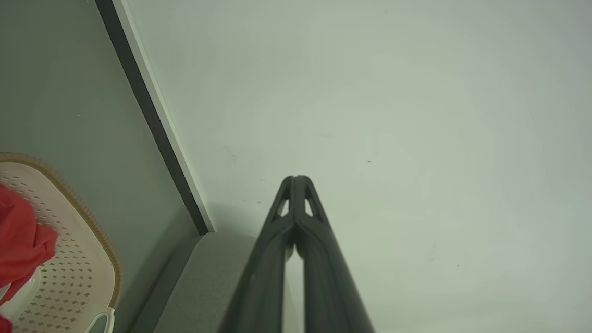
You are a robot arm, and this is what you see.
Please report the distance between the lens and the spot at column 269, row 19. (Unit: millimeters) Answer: 526 millimeters
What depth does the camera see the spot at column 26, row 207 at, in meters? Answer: 0.308 meters
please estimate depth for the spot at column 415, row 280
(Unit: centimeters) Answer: 87.8 centimeters
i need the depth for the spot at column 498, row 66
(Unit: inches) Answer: 21.7 inches
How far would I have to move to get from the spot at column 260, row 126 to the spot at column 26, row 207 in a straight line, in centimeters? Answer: 46.4 centimeters
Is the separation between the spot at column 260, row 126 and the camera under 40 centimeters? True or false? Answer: false
